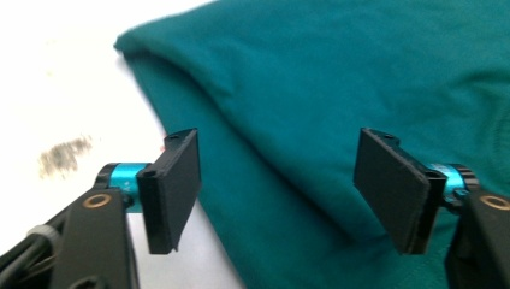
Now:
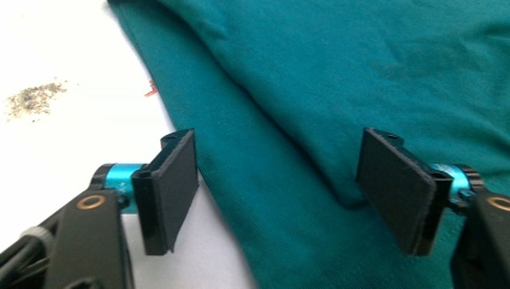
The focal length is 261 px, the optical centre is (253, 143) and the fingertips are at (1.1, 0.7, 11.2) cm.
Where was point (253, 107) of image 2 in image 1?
[258, 160]
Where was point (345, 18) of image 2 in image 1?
[340, 71]
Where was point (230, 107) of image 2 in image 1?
[237, 162]
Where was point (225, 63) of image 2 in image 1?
[233, 120]
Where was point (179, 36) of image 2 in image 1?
[192, 95]
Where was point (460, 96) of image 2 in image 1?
[447, 143]
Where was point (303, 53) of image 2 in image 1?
[302, 108]
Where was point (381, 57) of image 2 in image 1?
[373, 107]
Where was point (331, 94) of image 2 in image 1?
[329, 144]
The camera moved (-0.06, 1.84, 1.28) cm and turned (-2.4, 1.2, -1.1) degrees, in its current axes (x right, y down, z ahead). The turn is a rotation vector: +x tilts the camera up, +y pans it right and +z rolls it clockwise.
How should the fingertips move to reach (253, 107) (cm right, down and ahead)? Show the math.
Match in image 1: (258, 160)
Lens distortion: small
Corrected for the turn = (258, 160) rotated by (2.4, -1.2, 1.1) degrees = (252, 149)
Disparity in y = 149 − 107 = 42 px
Pixels from centre = 149 − 143 = 6 px
Depth = (focal length × move down − pixels from centre × move ahead) / disparity = (261 × 1.84 − 6 × 1.28) / 42 = (480.24 − 7.68) / 42 = 472.56 / 42 = 11.3 cm
Right of the camera = (x − centre x) × depth / focal length = (253 − 253) × 11.3 / 261 = 0.0 cm
Down from the camera = (y − centre y) × depth / focal length = (107 − 143) × 11.3 / 261 = -1.6 cm
Offset = (right, down, depth) − fingertips = (0.0, -1.6, 11.3) − (1.1, 0.7, 11.2) = (-1.1, -2.3, 0.1) cm
Between the fingers? no
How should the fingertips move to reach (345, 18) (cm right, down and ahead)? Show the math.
Match in image 1: (340, 71)
Lens distortion: small
Corrected for the turn = (340, 71) rotated by (2.4, -1.2, 1.1) degrees = (336, 61)
Disparity in y = 61 − 18 = 43 px
Pixels from centre = 61 − 143 = -82 px
Depth = (focal length × move down − pixels from centre × move ahead) / disparity = (261 × 1.84 − (-82) × 1.28) / 43 = (480.24 − (-104.96)) / 43 = 585.2 / 43 = 13.6 cm
Right of the camera = (x − centre x) × depth / focal length = (345 − 253) × 13.6 / 261 = 4.8 cm
Down from the camera = (y − centre y) × depth / focal length = (18 − 143) × 13.6 / 261 = -6.5 cm
Offset = (right, down, depth) − fingertips = (4.8, -6.5, 13.6) − (1.1, 0.7, 11.2) = (3.7, -7.2, 2.4) cm
Between the fingers? no
